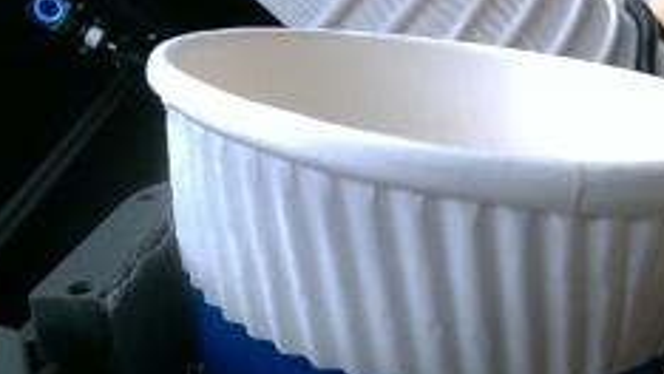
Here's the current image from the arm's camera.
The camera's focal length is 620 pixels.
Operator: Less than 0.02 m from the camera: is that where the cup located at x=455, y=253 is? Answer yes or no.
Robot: No
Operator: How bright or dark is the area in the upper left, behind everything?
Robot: Mostly very dark
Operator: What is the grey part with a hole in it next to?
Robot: It is next to the ribbed white cup.
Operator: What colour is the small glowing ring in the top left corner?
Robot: The small glowing ring is blue.
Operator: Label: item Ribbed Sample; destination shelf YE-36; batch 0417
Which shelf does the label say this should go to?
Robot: Shelf YE-36
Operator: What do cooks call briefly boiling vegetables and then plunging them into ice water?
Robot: Blanching
